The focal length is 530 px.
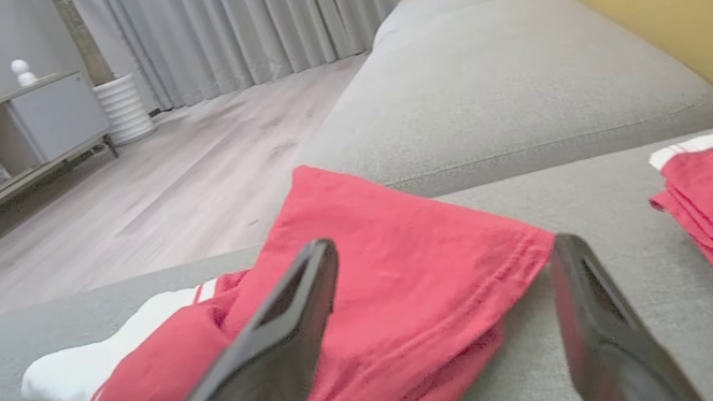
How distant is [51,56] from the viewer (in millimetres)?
3317

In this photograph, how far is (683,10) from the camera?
2.111 feet

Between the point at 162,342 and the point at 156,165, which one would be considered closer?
the point at 162,342

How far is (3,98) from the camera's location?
2.495 meters

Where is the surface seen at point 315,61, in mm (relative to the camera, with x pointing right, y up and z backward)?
(-274, 967, -3799)

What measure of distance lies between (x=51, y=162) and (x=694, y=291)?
2907mm

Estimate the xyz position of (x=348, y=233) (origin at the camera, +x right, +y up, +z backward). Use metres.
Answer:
(-0.003, -0.018, -0.282)

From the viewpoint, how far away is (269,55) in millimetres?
3836

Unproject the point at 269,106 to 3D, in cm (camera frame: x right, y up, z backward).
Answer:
(-46.6, 51.1, -301.5)

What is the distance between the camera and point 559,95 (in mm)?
592

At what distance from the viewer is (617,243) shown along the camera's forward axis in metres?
0.274

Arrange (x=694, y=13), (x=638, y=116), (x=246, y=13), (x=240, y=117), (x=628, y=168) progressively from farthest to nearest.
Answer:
(x=246, y=13)
(x=240, y=117)
(x=694, y=13)
(x=638, y=116)
(x=628, y=168)

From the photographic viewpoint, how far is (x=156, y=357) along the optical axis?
0.232m

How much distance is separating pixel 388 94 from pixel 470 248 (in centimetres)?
59.3

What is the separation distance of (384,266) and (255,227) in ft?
4.272

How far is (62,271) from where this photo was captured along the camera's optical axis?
1.762m

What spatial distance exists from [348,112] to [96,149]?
301.4 cm

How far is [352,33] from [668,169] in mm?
3612

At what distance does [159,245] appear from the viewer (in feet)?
5.485

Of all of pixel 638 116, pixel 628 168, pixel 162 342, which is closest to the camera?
pixel 162 342

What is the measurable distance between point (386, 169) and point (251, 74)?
350.3 centimetres

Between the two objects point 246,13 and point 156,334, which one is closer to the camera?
point 156,334

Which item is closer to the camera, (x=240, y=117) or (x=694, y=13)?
(x=694, y=13)
